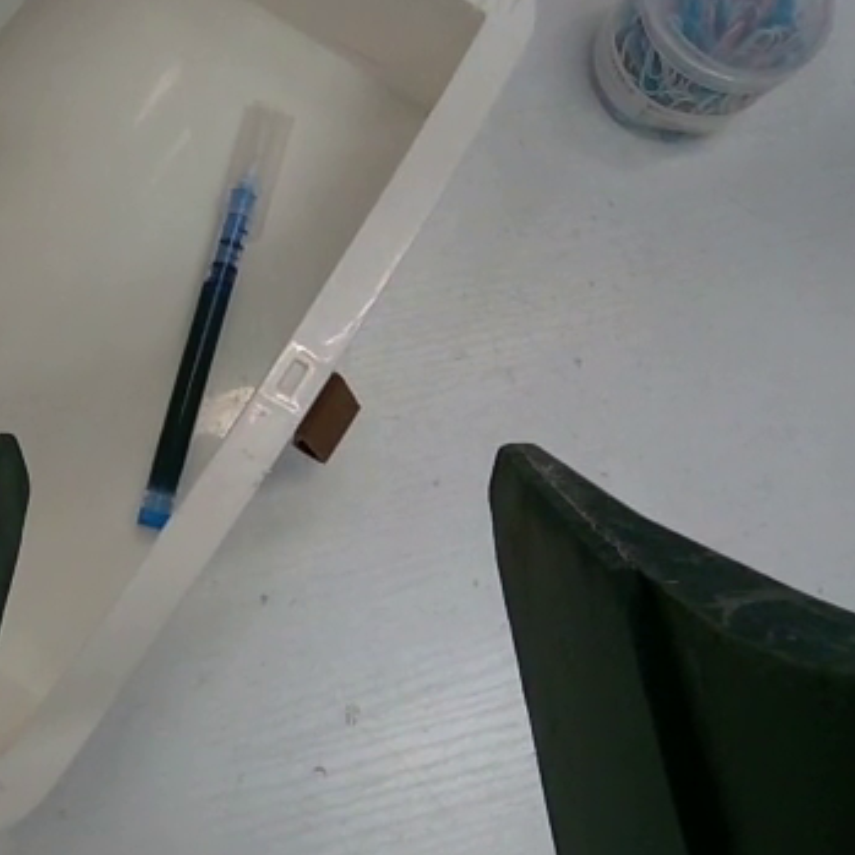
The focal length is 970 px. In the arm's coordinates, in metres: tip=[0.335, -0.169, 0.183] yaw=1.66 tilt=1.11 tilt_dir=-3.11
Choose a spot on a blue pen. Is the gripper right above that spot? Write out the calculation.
Blue pen: at (265, 131)
Where the gripper would land: (228, 503)
Offset right in the picture ~ 0.014 m
Offset up in the picture ~ 0.132 m
Picture right, in the arm's axes = (cos(yaw), sin(yaw)) = (cos(1.66), sin(1.66)) = (-0.089, 0.996)
Picture up, in the arm's axes = (-sin(yaw), cos(yaw)) = (-0.996, -0.089)
Move = offset right * picture right + offset up * picture up = 0.014 * (-0.089, 0.996) + 0.132 * (-0.996, -0.089) = (-0.133, 0.002) m
New position = tip + move = (0.335, -0.169) + (-0.133, 0.002) = (0.202, -0.167) m
Distance to move = sqrt((-0.133)**2 + 0.002**2) = 0.133 m
Lined up (within 0.02 m)? 0.133 >= 0.02, so no
